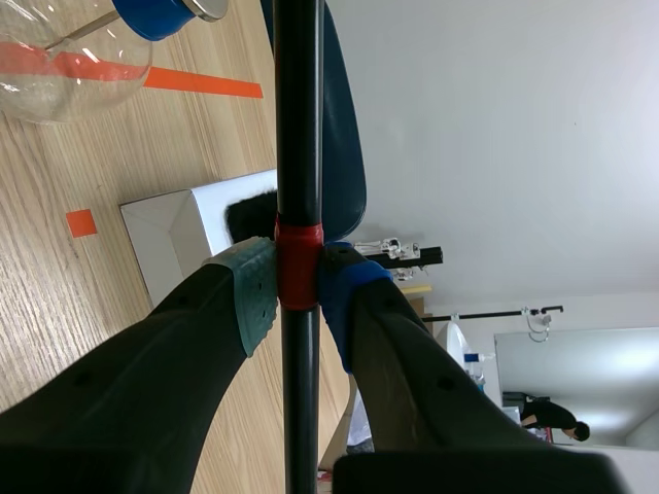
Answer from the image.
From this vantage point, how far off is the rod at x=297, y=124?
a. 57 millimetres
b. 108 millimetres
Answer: b.
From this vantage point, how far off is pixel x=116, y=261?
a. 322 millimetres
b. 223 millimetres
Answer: a.
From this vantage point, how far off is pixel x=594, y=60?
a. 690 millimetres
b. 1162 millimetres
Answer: b.
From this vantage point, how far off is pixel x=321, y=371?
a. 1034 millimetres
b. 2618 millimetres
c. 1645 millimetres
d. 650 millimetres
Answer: d.
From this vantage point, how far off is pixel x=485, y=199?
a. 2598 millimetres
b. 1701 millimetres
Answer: b.
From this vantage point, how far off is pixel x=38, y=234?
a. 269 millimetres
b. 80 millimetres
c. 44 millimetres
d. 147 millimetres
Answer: a.
